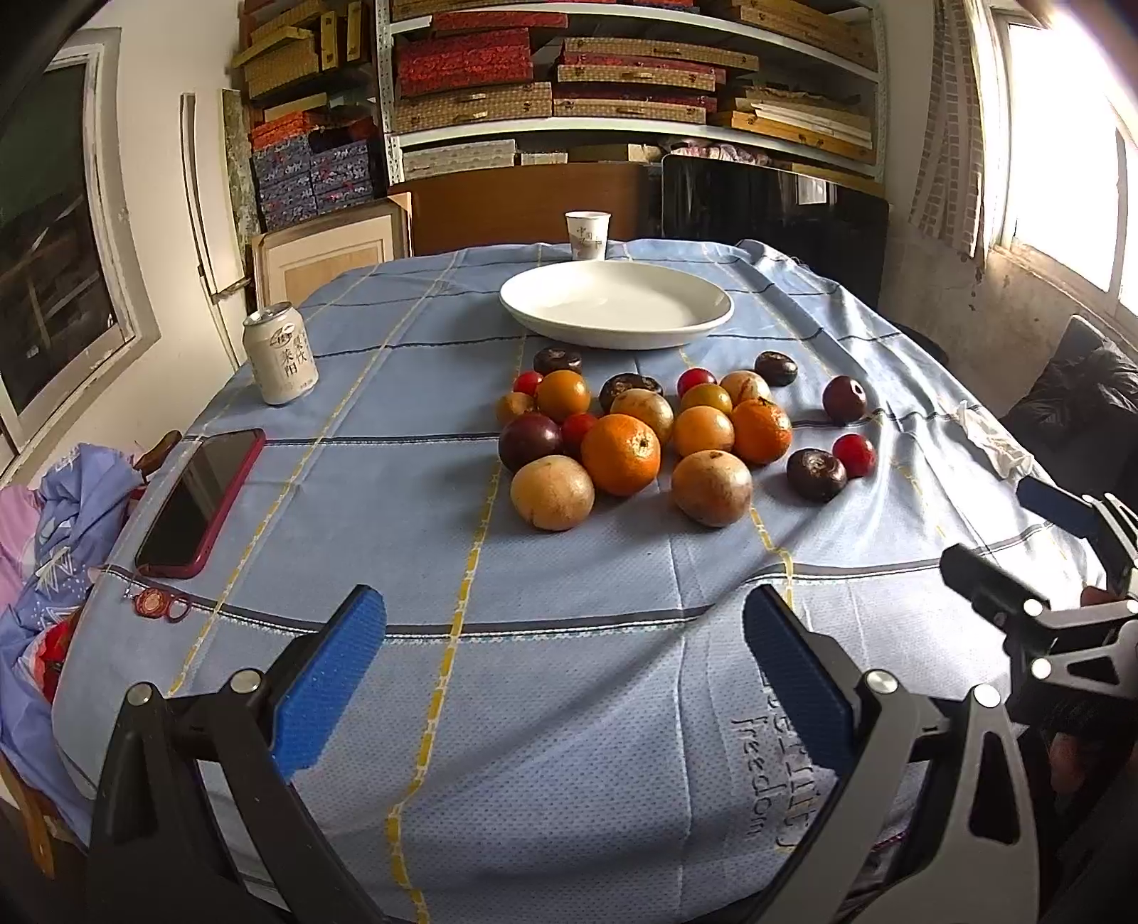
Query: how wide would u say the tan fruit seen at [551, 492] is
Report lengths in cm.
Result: 4.2 cm.
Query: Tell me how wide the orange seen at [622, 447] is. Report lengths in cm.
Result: 4.4 cm.
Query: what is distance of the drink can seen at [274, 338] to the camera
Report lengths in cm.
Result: 32.4 cm.
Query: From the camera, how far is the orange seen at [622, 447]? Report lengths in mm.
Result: 239 mm.
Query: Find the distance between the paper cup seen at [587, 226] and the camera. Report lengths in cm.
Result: 61.6 cm.
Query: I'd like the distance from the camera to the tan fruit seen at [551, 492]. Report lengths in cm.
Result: 22.7 cm.
